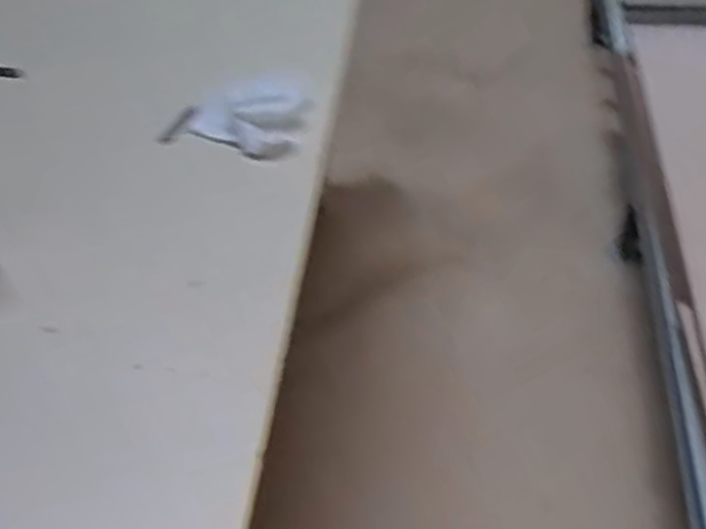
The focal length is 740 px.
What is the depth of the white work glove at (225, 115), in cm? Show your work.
Edge pixels: (171, 121), (298, 143)
True span ≈ 20.8 cm
Apparent span = √((298 - 171)² + (143 - 121)²) = 129 px
Distance from the camera = focal length × true span / apparent span = 740 × 20.8 / 129 = 119.3 cm
